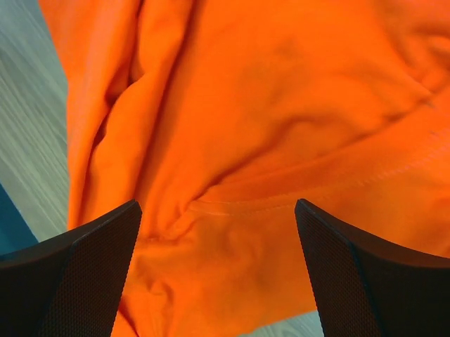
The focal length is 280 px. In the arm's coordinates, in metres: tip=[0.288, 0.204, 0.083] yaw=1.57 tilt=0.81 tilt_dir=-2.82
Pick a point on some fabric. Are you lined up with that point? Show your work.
Fabric: pixel (218, 112)
Where the gripper would land, going straight down: (246, 186)
Gap right in the image ≈ -0.021 m
Gap up in the image ≈ 0.055 m
Image right, in the arm's axes = (cos(yaw), sin(yaw)) = (cos(1.57), sin(1.57)) = (0.001, 1.000)
Image up, in the arm's axes = (-sin(yaw), cos(yaw)) = (-1.000, 0.001)
Move = gap right × image right + gap up × image up = -0.021 × (0.001, 1.000) + 0.055 × (-1.000, 0.001) = (-0.055, -0.021) m
New position = tip + move = (0.288, 0.204) + (-0.055, -0.021) = (0.233, 0.183) m
Distance to move = √((-0.055)² + (-0.021)²) = 0.059 m
Lined up (within 0.02 m)? 0.059 ≥ 0.02, so no
